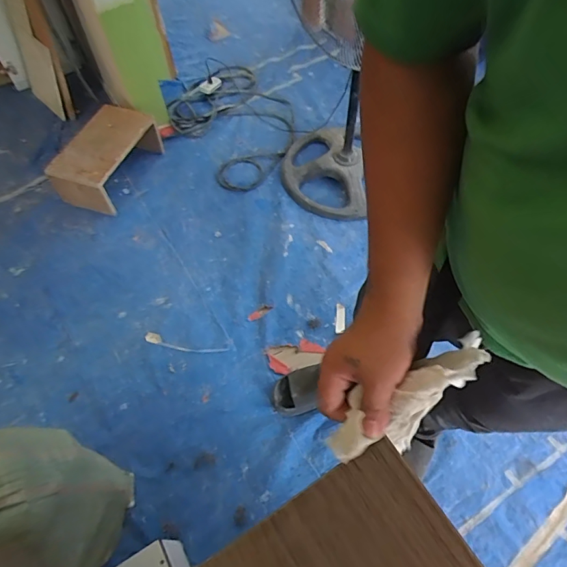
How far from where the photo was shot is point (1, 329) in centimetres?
136.5

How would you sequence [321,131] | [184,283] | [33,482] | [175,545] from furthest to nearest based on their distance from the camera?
[321,131]
[184,283]
[175,545]
[33,482]

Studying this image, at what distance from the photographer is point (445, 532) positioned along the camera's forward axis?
0.356 meters

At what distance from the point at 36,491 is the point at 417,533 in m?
0.608

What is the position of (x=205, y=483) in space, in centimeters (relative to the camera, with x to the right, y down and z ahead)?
(-20.1, 51.8, 109.2)

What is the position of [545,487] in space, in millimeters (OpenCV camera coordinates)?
(657, 511, 1056)

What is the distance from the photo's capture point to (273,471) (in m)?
1.101

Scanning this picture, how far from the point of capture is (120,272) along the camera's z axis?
146.3 cm

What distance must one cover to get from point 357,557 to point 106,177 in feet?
4.910

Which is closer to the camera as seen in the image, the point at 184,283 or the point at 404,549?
the point at 404,549

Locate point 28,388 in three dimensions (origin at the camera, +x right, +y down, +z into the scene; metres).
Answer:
(-0.755, 0.311, 1.247)

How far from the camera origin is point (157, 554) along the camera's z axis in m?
0.861

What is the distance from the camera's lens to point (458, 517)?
1033 millimetres

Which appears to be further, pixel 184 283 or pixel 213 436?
pixel 184 283

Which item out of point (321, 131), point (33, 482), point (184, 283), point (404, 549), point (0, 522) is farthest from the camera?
point (321, 131)

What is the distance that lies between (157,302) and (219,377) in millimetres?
351

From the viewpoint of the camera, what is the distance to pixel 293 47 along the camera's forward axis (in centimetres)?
214.9

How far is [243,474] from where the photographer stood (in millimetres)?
1101

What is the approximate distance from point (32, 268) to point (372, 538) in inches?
58.97

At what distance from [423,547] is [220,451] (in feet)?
2.859

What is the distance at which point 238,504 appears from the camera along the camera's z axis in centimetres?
105.7

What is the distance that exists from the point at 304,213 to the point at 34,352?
1.019m

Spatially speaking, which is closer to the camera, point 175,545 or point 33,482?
point 33,482
